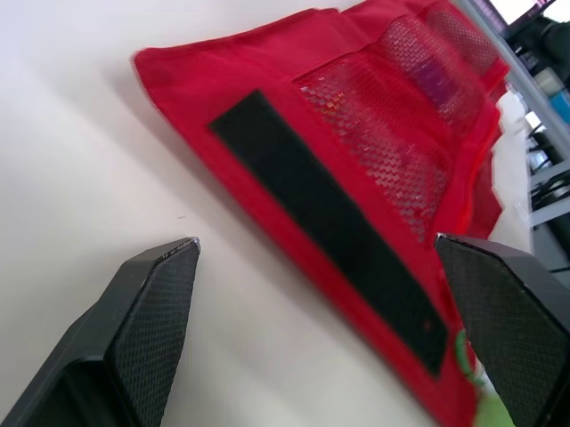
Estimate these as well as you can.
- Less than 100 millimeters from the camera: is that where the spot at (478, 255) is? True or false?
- true
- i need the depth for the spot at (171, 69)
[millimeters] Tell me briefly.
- Seen from the camera, the spot at (171, 69) lies at a depth of 112 millimeters.
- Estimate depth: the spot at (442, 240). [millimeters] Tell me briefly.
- The spot at (442, 240) is at a depth of 100 millimeters.
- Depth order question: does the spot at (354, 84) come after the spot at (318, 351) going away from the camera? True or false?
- true
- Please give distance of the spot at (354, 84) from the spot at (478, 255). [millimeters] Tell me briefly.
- The distance from the spot at (354, 84) to the spot at (478, 255) is 117 millimeters.
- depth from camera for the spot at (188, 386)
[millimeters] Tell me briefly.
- Looking through the camera, the spot at (188, 386) is about 83 millimeters away.
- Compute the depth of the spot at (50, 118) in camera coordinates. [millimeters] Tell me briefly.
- The spot at (50, 118) sits 90 millimeters from the camera.
